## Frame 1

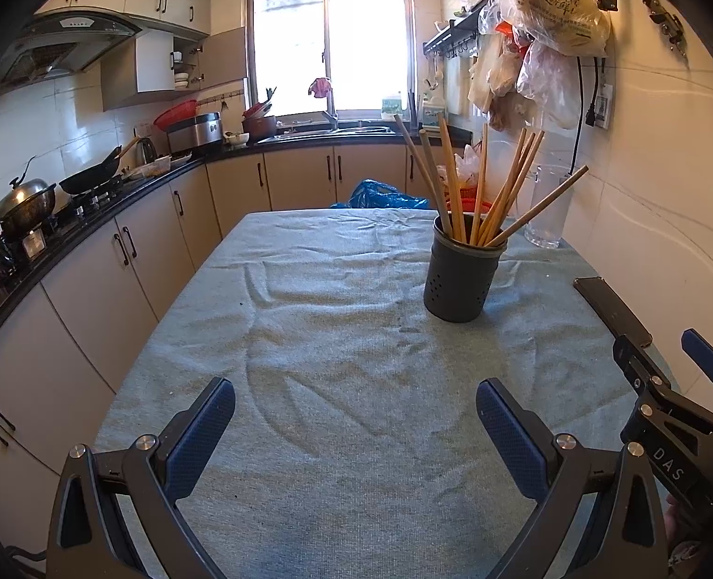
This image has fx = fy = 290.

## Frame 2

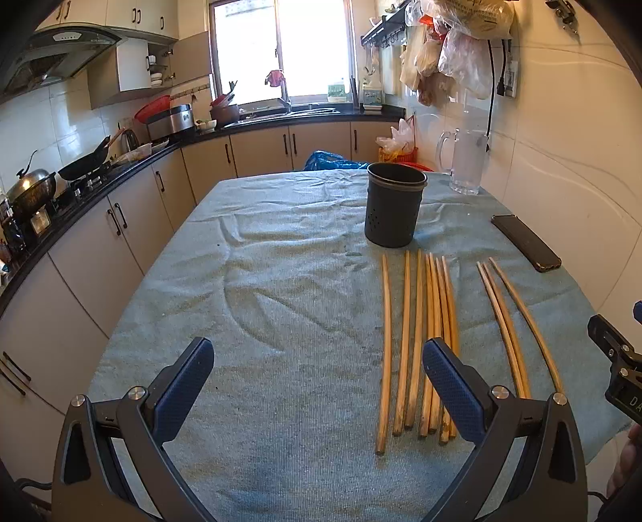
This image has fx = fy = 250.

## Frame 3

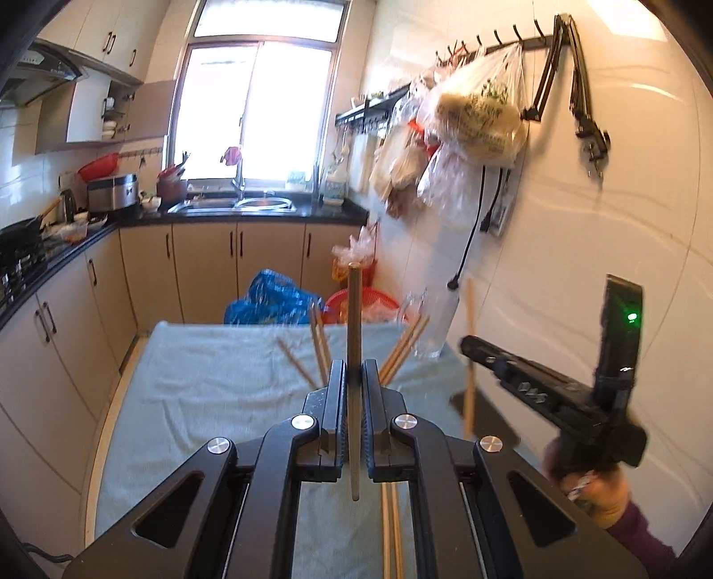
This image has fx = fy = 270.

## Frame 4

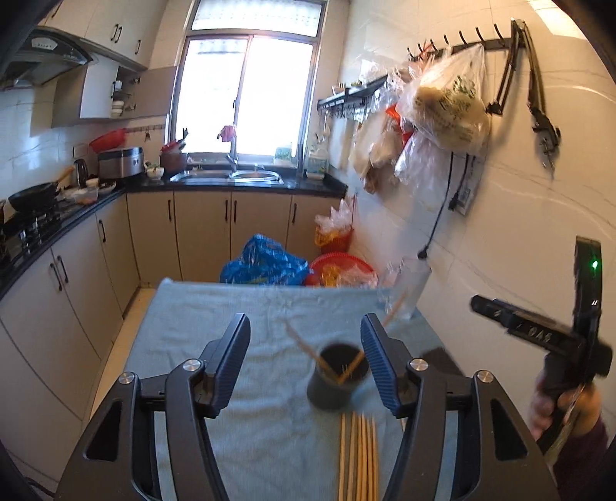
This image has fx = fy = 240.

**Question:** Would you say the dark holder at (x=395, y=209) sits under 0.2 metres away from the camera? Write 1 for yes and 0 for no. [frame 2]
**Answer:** 0

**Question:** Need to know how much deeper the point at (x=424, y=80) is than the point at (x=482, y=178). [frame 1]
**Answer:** by 1.139 metres

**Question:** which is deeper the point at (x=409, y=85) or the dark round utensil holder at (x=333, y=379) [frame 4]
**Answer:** The point at (x=409, y=85), it's more distant.

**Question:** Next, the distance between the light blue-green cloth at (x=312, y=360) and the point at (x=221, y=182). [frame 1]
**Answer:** About 1.488 metres apart.

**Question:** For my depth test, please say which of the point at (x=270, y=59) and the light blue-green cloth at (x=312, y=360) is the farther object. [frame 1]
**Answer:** That would be the point at (x=270, y=59).

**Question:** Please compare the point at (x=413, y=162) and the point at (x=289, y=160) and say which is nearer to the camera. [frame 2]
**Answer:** Looks like the point at (x=413, y=162).

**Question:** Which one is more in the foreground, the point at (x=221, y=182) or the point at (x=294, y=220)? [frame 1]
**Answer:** The point at (x=294, y=220).

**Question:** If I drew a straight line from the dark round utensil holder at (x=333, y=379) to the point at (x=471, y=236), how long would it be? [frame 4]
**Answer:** Estimated: 0.556 metres.

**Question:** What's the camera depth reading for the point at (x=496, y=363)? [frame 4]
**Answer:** 0.430 metres, roughly.

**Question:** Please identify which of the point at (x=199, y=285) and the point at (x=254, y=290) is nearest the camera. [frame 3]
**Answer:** The point at (x=254, y=290) is closest.

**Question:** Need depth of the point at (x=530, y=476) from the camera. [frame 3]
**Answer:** Depth: 0.050 metres.

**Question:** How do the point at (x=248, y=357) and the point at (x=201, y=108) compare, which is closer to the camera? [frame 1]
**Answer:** It looks like the point at (x=248, y=357) is nearer.

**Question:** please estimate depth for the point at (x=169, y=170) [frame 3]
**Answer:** Looks like 1.287 metres.

